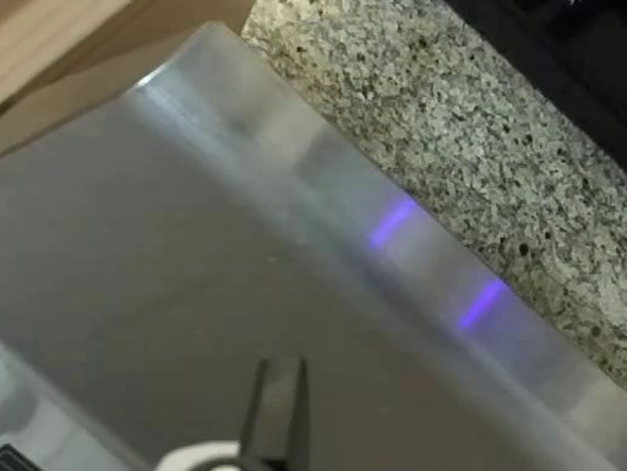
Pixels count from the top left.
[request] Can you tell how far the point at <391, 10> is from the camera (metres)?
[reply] about 0.888 metres
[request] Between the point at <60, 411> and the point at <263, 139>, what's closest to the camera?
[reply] the point at <263, 139>
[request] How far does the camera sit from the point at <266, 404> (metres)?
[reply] about 0.137 metres
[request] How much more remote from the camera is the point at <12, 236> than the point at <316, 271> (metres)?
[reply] about 0.055 metres
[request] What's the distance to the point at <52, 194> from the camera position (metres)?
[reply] about 0.310 metres
